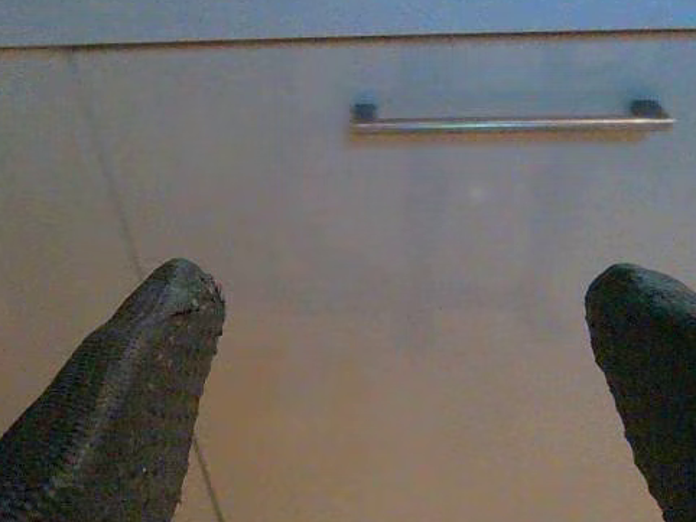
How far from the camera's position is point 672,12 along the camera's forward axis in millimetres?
329

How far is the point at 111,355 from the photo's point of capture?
0.072 meters

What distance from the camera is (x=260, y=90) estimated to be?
384 millimetres

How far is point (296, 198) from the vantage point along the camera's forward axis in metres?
0.434

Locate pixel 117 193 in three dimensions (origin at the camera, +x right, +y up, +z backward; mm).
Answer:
(-178, 52, -447)

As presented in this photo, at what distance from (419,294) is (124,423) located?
423 mm

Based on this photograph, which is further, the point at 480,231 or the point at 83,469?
the point at 480,231

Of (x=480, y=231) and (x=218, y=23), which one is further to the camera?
(x=480, y=231)

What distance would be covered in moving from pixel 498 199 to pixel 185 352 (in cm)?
36.4

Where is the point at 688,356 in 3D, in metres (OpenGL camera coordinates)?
(0.044, -0.012, -0.074)

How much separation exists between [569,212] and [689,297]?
1.188 feet

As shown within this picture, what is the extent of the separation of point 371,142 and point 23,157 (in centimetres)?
26.2

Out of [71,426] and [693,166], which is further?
[693,166]

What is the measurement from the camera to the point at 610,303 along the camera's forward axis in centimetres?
9.4

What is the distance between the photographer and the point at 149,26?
0.359m

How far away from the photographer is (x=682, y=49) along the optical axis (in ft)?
1.130

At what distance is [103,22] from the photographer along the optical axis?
0.360 meters

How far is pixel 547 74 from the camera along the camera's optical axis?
0.360 m

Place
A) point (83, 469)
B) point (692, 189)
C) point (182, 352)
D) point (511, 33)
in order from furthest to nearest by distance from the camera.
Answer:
point (692, 189) > point (511, 33) > point (182, 352) > point (83, 469)

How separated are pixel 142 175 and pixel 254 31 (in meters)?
0.147

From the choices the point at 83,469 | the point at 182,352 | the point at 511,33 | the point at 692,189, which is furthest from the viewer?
the point at 692,189

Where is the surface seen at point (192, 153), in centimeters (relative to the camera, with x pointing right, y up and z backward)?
(-11.2, 7.8, -41.8)

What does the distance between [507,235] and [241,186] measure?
20.3 cm
